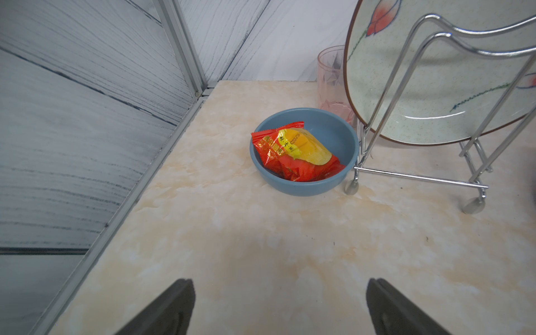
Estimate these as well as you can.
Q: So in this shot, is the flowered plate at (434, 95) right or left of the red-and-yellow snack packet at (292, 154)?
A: right
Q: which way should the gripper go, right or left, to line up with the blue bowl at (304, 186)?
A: right
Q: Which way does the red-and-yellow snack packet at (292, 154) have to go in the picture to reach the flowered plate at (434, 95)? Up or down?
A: up
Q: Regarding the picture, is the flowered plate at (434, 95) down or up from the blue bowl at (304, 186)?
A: up
